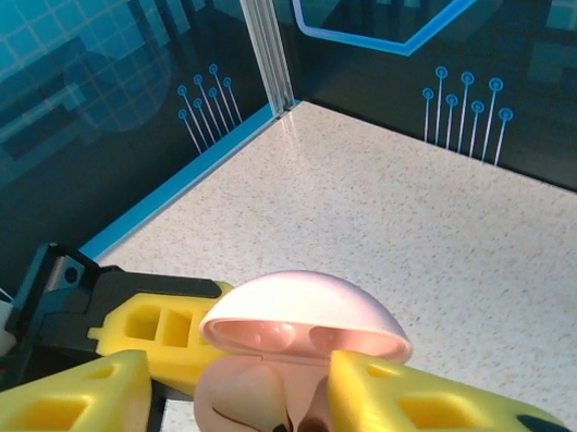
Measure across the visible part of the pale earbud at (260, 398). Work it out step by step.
Physical span: about 1.3 cm
Edge pixels: (246, 425), (275, 371)
Span in the image = sqrt((275 - 246)^2 + (425 - 371)^2) = 61 px
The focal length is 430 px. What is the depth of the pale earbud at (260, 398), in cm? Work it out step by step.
Distance = focal length * physical span / span in the image = 430 * 1.3 / 61 = 9.2 cm
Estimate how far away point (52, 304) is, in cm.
13.1
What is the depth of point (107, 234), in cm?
76.9
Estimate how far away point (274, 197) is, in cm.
69.2
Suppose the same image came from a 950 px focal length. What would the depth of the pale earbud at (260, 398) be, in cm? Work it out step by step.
Distance = focal length * physical span / span in the image = 950 * 1.3 / 61 = 20.2 cm
